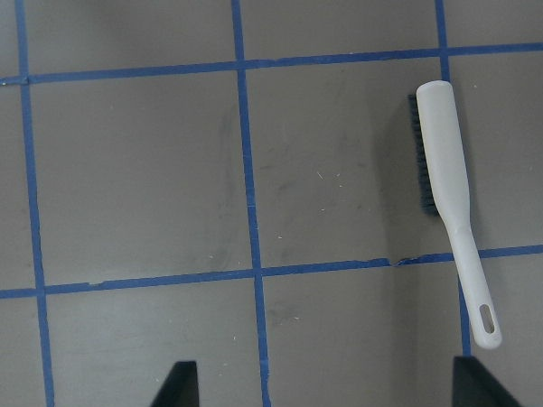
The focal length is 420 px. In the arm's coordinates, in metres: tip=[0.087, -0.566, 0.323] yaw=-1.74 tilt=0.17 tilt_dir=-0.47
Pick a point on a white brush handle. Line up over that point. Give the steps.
White brush handle: at (436, 104)
Going straight down, the gripper lands at: (290, 283)
Offset right in the image ≈ 0.153 m
Offset up in the image ≈ 0.187 m
Image right, in the arm's axes = (cos(yaw), sin(yaw)) = (cos(-1.74), sin(-1.74)) = (-0.168, -0.986)
Image up, in the arm's axes = (-sin(yaw), cos(yaw)) = (0.986, -0.168)
Move = offset right * image right + offset up * image up = 0.153 * (-0.168, -0.986) + 0.187 * (0.986, -0.168) = (0.159, -0.182) m
New position = tip + move = (0.087, -0.566) + (0.159, -0.182) = (0.246, -0.748) m
Length of the move = sqrt(0.159^2 + (-0.182)^2) = 0.242 m
Lined up before the move (within 0.02 m)? 0.242 >= 0.02, so no
